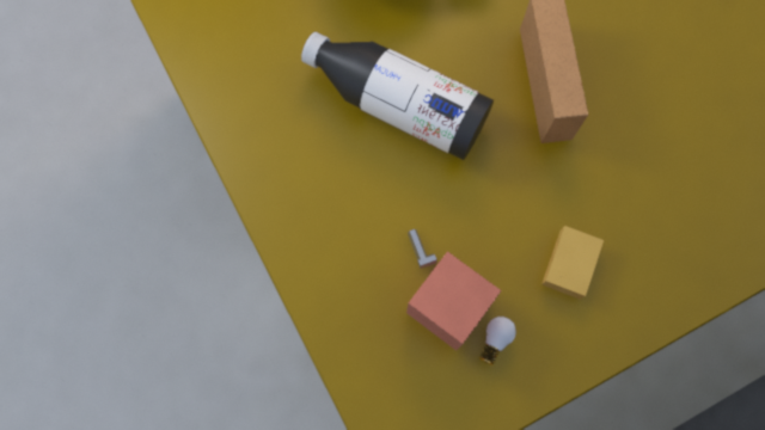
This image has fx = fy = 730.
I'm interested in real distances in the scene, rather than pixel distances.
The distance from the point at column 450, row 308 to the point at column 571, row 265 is 0.124 metres.
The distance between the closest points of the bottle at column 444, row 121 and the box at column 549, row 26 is 0.044 metres.
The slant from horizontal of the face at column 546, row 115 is 90 deg.
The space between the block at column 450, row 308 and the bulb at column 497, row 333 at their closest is 0.008 metres.
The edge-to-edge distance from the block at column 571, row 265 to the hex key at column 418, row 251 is 0.095 metres.
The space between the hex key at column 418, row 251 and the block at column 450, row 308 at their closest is 0.005 metres.
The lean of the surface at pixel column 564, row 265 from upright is 90 deg.
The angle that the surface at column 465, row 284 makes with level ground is 0 deg.
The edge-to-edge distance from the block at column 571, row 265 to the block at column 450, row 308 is 0.047 metres.
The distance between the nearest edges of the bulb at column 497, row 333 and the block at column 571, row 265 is 0.046 metres.
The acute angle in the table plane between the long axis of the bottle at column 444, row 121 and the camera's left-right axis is 29 deg.
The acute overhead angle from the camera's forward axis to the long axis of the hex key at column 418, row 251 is 19 deg.
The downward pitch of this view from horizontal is 74 deg.
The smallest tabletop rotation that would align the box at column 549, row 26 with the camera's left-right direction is 83 deg.
